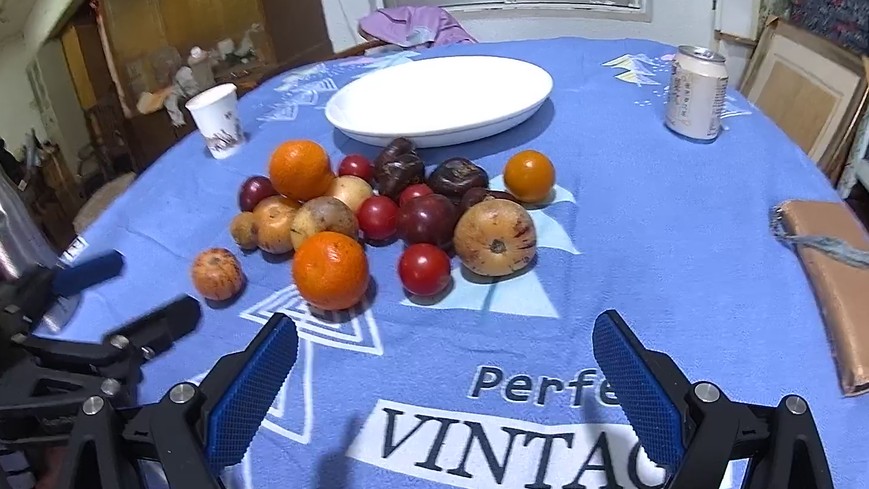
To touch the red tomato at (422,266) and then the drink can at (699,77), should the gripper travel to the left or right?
right
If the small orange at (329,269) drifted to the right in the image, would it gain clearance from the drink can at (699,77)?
no
